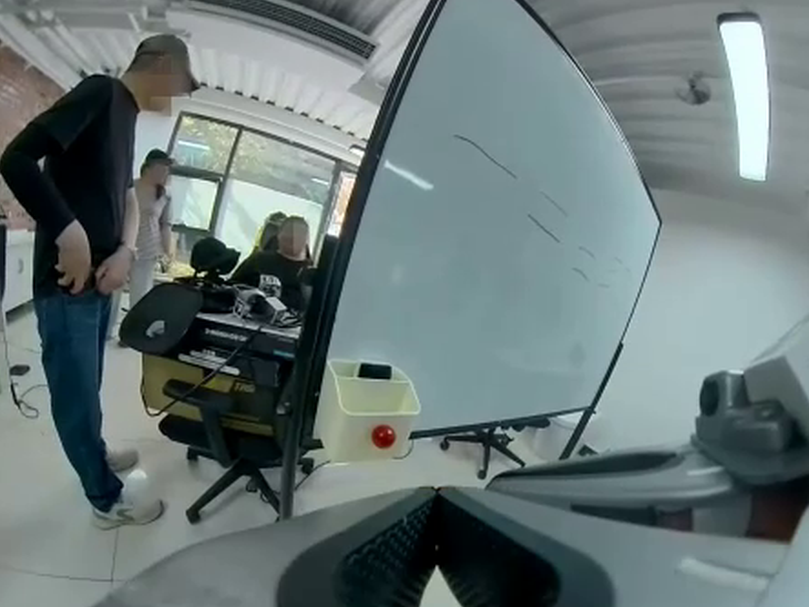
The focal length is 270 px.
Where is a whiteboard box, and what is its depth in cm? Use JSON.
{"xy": [348, 432], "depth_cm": 33.1}
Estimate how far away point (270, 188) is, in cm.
323.5
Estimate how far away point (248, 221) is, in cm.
323.8
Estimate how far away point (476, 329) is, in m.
0.528
